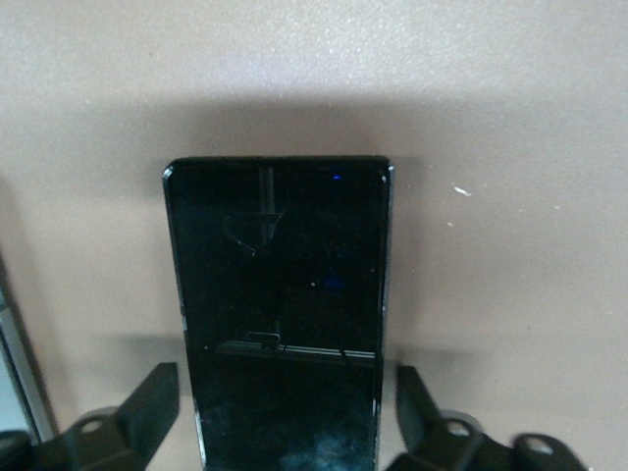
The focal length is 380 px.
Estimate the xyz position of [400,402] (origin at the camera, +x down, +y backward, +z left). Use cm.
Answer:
(6.0, -13.7, -3.1)

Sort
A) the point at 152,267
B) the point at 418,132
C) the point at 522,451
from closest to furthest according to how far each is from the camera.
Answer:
1. the point at 522,451
2. the point at 418,132
3. the point at 152,267

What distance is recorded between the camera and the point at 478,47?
0.107 meters

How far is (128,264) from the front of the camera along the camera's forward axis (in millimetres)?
137

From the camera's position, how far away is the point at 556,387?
143 millimetres

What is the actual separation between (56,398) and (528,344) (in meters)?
0.192

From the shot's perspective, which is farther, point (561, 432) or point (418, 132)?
point (561, 432)

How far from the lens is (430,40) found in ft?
0.350

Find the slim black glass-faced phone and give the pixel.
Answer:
(279, 286)

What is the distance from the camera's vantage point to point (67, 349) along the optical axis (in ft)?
0.497

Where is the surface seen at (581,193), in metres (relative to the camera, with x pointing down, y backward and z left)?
(-0.014, -0.119, -0.083)

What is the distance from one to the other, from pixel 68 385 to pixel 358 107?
0.160 m

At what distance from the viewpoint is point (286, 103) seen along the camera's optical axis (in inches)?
4.52

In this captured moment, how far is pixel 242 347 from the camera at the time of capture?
132 millimetres

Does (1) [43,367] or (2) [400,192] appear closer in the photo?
(2) [400,192]

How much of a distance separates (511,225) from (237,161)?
0.294 feet

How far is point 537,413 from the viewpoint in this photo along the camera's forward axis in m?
0.148

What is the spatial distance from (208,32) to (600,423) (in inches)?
7.81
